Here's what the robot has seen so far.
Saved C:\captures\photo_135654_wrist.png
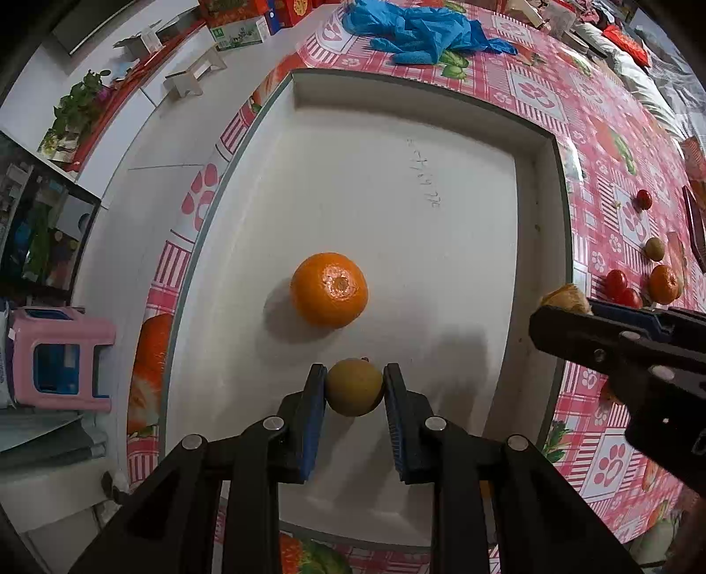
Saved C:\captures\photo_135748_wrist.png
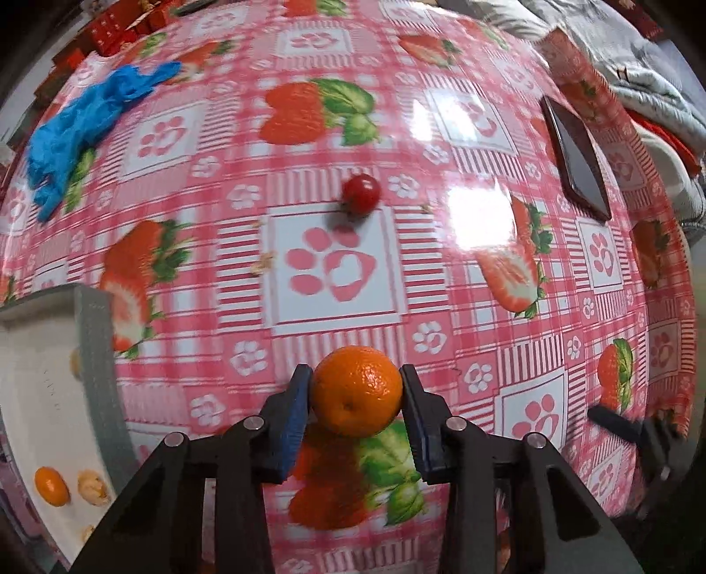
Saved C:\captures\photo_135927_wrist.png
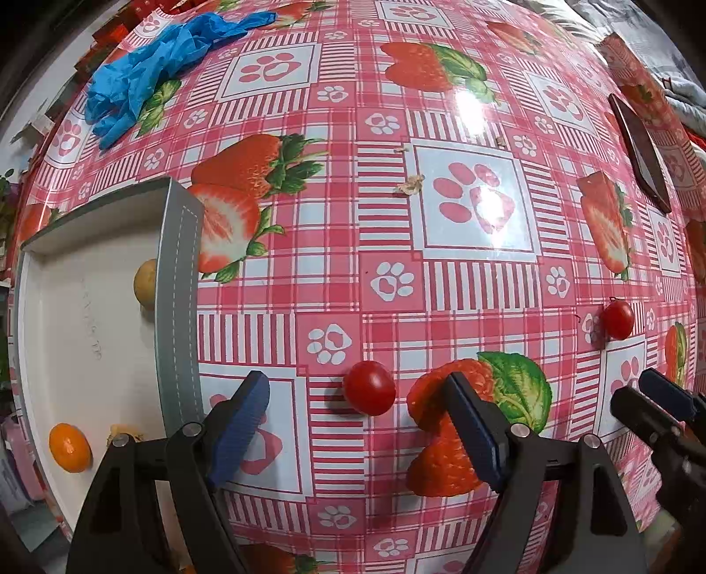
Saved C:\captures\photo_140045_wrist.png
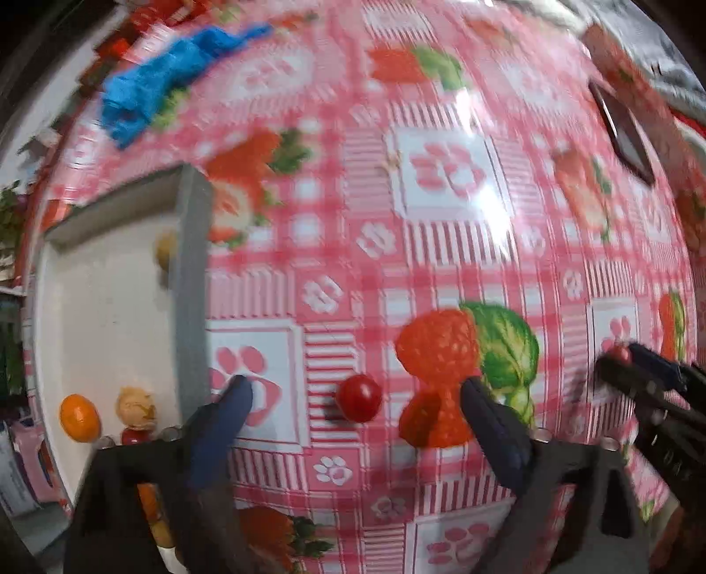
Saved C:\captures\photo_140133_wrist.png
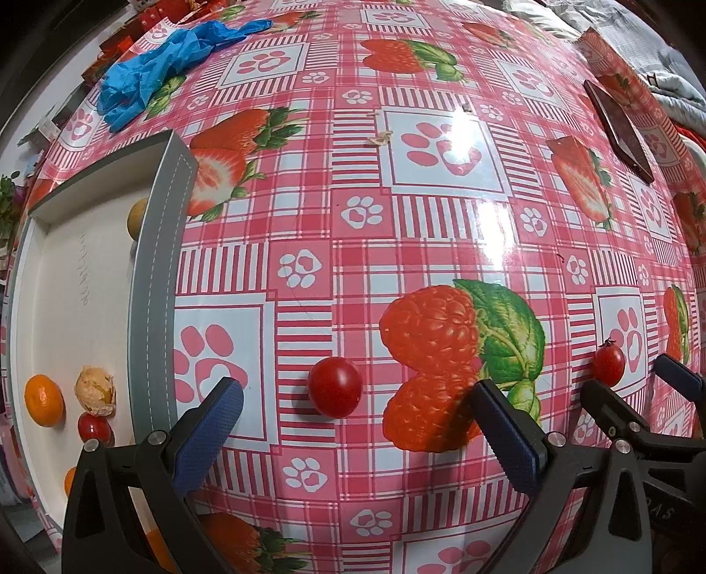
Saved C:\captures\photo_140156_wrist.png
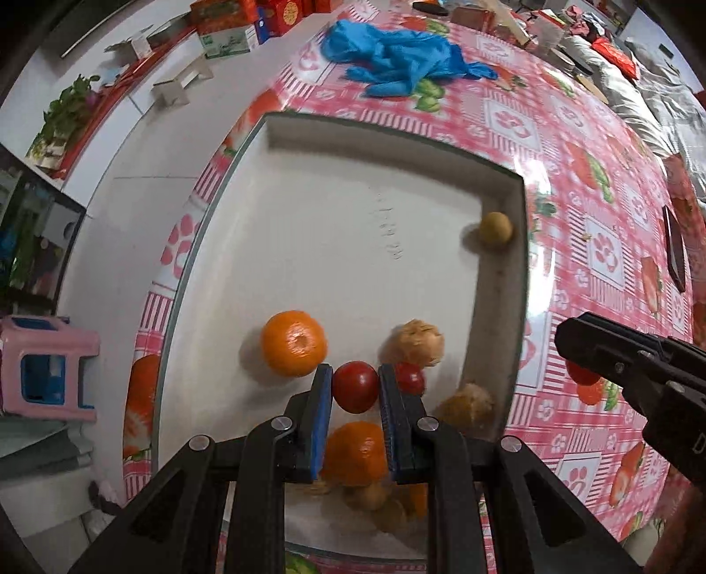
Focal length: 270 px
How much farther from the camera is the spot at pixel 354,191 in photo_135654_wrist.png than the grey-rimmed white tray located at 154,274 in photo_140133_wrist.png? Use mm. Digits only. 65
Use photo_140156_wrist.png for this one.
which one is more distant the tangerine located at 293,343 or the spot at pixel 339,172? spot at pixel 339,172
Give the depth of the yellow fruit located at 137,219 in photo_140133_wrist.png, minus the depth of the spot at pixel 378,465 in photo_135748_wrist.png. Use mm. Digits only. -34
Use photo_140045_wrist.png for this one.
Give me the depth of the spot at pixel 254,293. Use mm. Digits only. 141
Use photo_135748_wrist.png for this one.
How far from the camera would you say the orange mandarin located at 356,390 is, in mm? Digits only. 99
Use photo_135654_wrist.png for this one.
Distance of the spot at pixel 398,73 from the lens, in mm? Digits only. 194
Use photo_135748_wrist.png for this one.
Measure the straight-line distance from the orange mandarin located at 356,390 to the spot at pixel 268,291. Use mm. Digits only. 74
